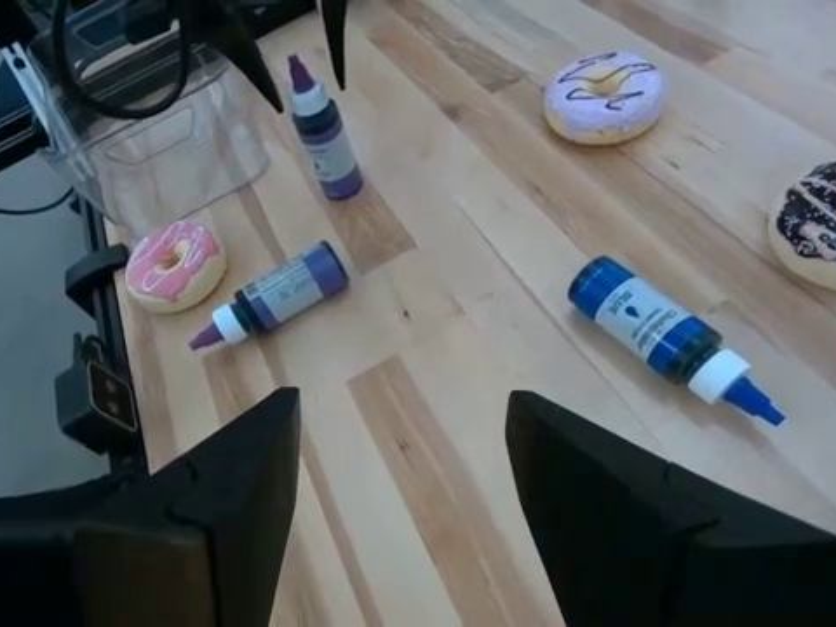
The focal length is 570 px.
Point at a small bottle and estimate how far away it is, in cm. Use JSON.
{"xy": [671, 338], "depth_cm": 28.8}
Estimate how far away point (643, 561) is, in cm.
6.5
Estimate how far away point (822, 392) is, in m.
0.285
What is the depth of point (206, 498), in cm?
6.4
